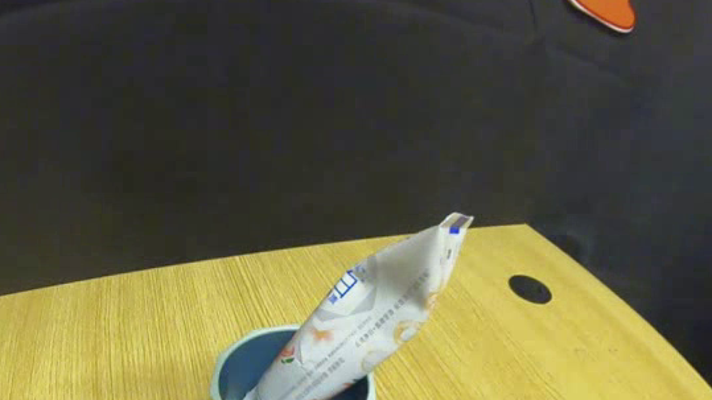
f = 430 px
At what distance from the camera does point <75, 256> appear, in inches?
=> 11.7 in.
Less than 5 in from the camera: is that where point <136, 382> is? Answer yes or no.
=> No.
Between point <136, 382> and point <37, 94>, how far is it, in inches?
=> 9.4 in.
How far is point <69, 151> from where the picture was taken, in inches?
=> 9.9 in.
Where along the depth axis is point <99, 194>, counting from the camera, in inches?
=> 11.0 in.
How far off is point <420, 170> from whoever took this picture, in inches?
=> 15.6 in.
